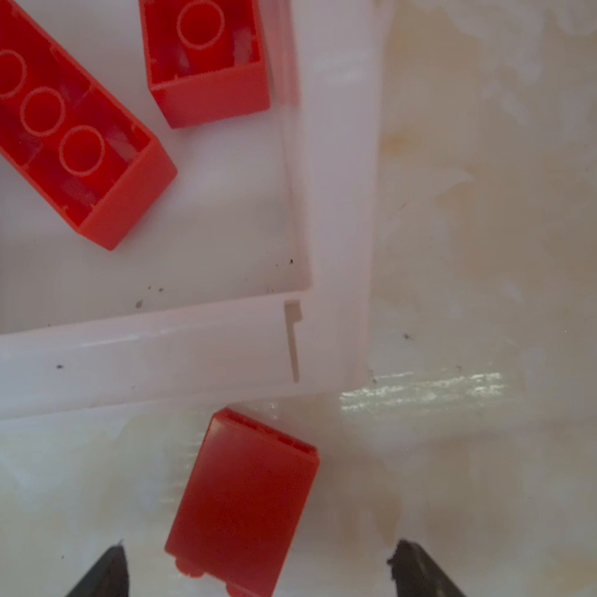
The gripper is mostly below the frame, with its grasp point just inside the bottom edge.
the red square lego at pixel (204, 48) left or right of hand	left
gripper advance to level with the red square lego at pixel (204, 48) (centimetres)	6.6
